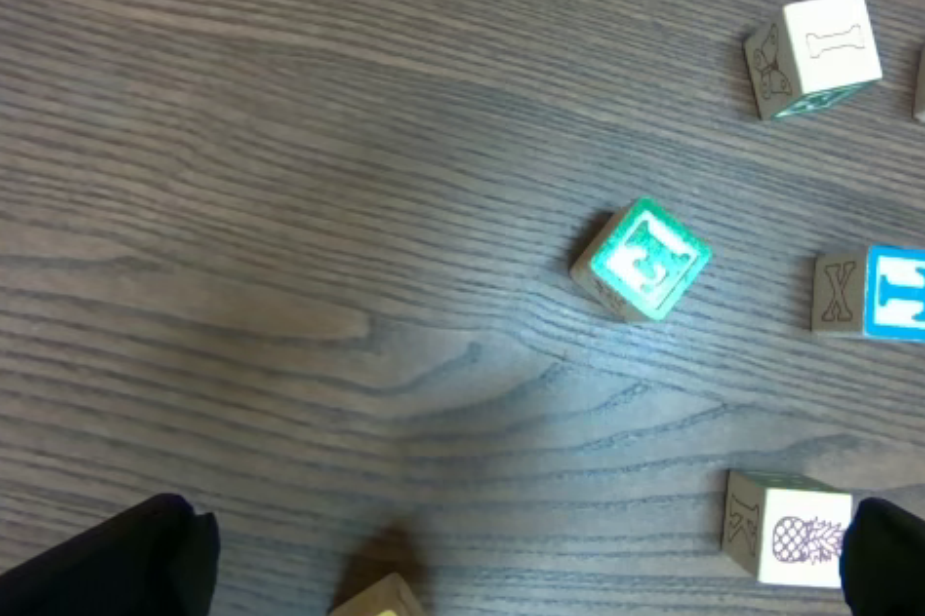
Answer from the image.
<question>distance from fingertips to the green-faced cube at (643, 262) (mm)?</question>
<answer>I'd put it at 126 millimetres.</answer>
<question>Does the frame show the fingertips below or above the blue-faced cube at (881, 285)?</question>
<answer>In the frame, the fingertips are below the blue-faced cube at (881, 285).</answer>
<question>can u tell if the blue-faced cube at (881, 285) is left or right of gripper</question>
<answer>Easy: right.</answer>
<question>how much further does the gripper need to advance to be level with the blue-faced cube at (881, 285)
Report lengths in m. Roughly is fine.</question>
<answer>0.12 metres in the pointing direction.</answer>
